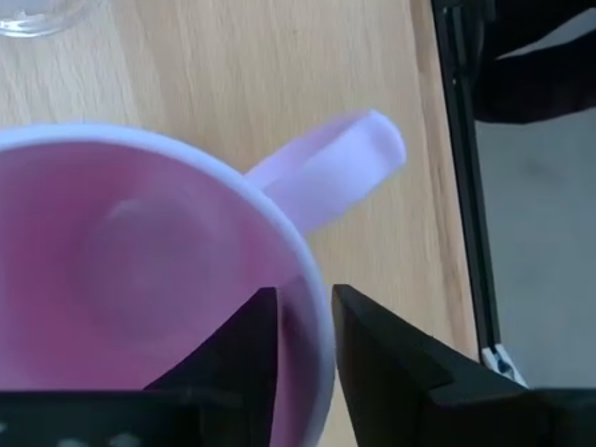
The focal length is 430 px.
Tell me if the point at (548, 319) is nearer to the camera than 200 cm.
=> yes
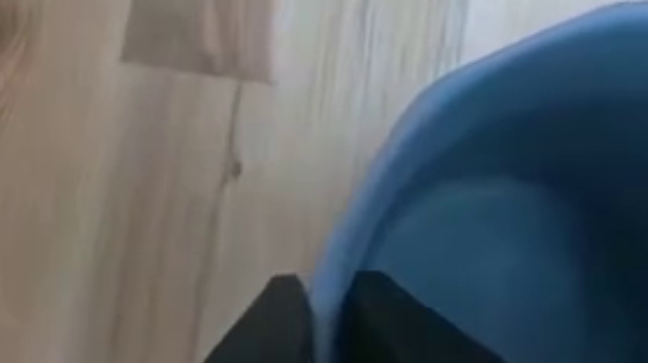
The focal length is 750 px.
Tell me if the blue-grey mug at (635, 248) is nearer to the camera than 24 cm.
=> yes
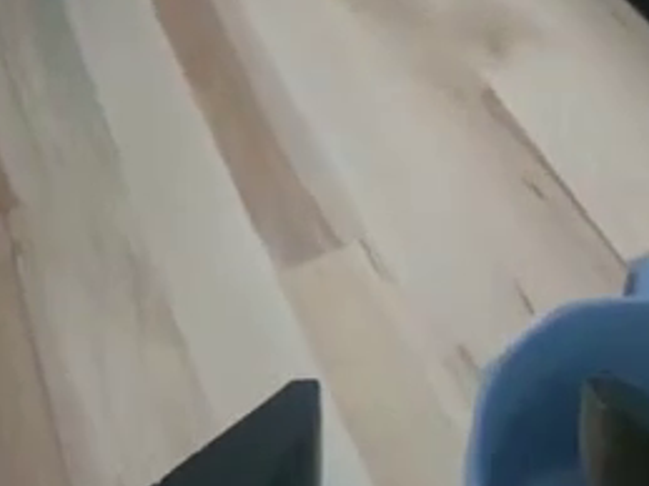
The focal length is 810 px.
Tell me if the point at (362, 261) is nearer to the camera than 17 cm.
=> no
